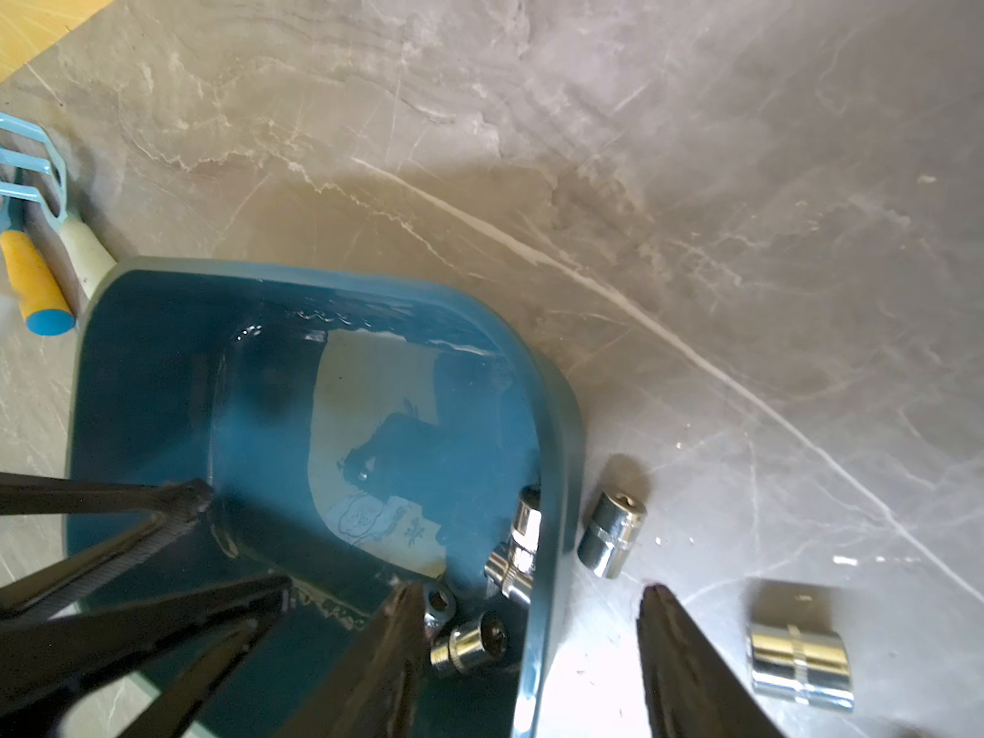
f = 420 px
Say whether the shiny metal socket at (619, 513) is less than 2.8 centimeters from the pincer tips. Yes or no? no
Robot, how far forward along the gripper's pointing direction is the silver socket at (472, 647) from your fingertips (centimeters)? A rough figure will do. 4 centimeters from the fingertips.
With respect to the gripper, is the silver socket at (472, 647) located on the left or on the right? Left, that's it.
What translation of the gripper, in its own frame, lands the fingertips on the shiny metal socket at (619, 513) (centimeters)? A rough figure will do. It's 3 centimeters to the right, 2 centimeters down and 5 centimeters forward.
